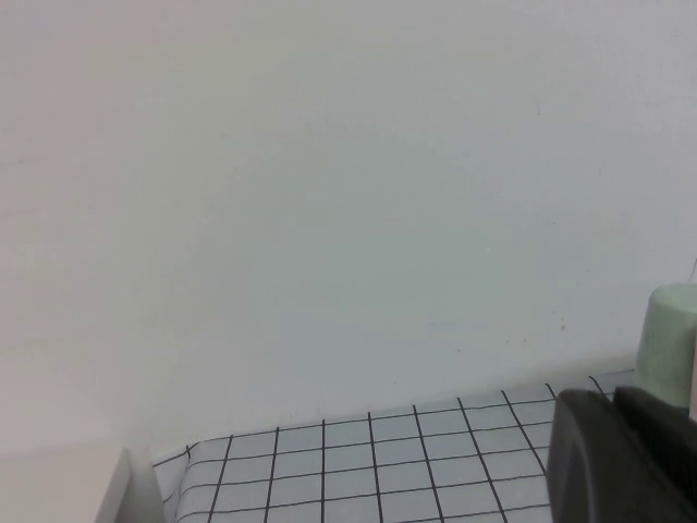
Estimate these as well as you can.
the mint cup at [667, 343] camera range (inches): 21.2
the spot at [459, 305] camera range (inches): 24.9
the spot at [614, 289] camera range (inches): 25.2
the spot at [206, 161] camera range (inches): 21.9
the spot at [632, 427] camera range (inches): 3.9
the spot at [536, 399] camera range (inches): 26.0
